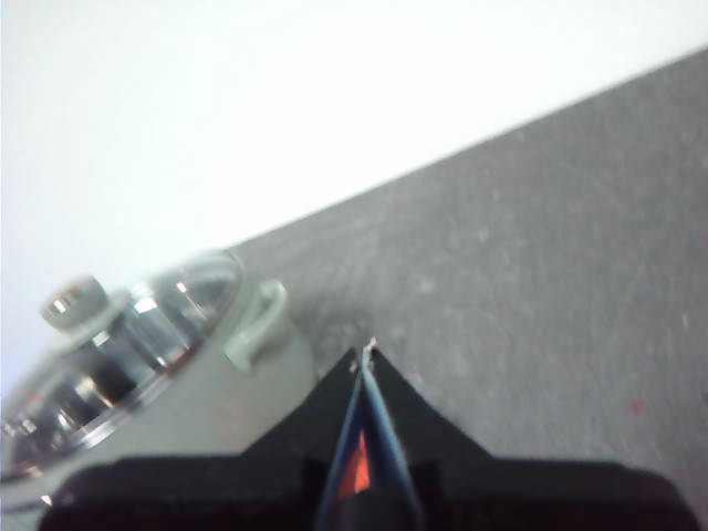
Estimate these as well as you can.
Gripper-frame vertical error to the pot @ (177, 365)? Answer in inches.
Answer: 4.2 in down
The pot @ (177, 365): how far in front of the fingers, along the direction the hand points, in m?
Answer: 0.163 m
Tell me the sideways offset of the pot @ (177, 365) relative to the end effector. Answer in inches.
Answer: 4.7 in left
